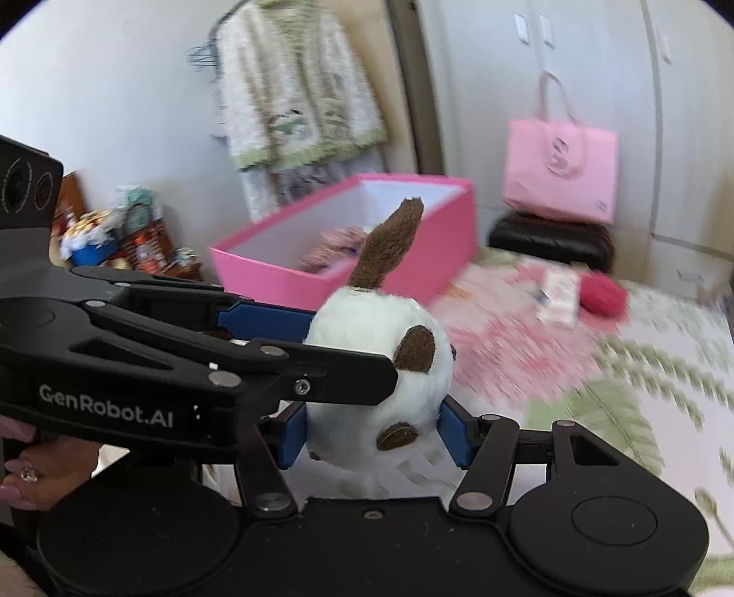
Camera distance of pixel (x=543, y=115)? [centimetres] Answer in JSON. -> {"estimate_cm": 76}
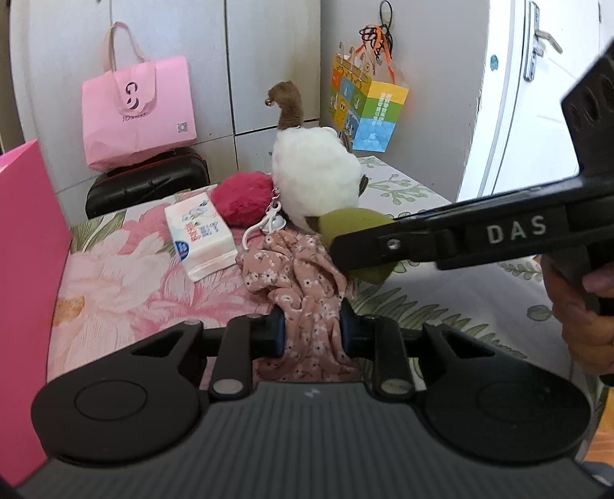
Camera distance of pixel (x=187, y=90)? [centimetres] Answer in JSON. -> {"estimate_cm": 63}
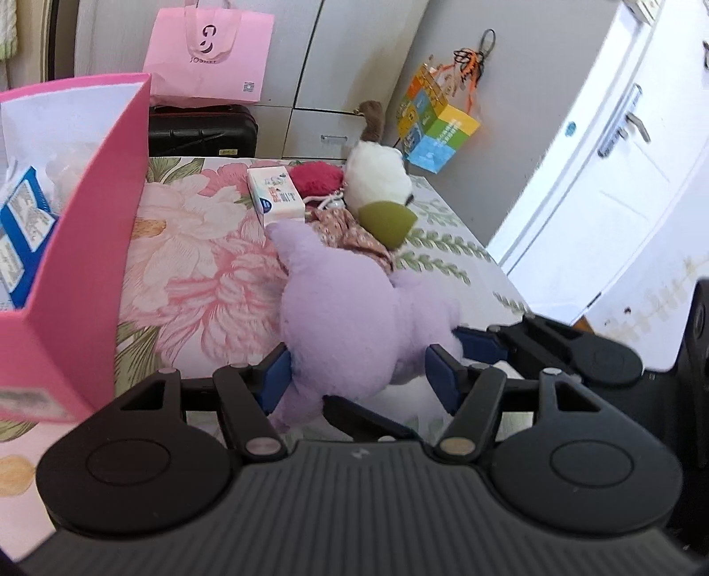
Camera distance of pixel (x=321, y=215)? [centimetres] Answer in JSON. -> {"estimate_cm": 29}
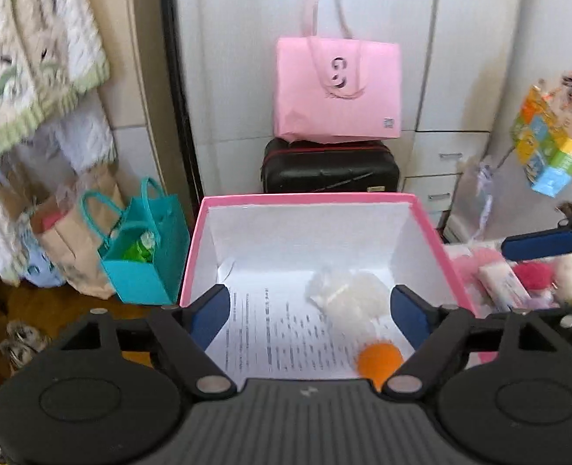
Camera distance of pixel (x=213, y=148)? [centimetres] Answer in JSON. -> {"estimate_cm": 93}
